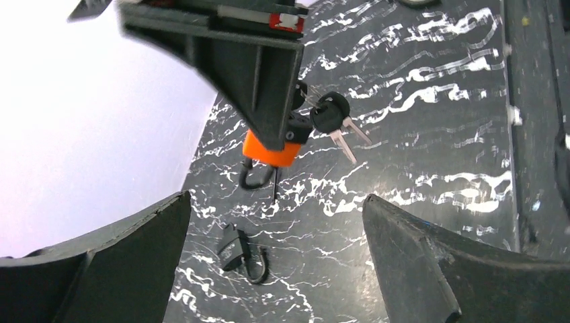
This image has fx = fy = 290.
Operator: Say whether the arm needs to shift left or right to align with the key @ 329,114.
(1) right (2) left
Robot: 1
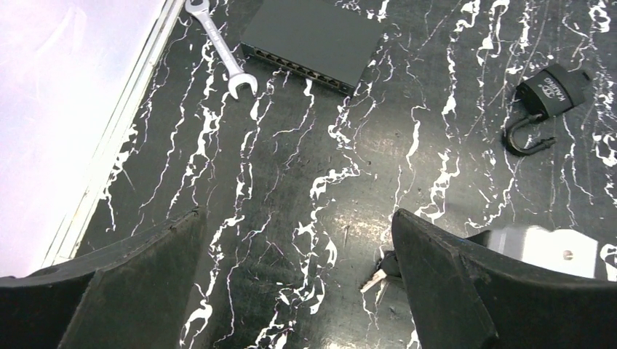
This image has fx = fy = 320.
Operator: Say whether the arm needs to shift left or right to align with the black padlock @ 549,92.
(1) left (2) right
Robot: 2
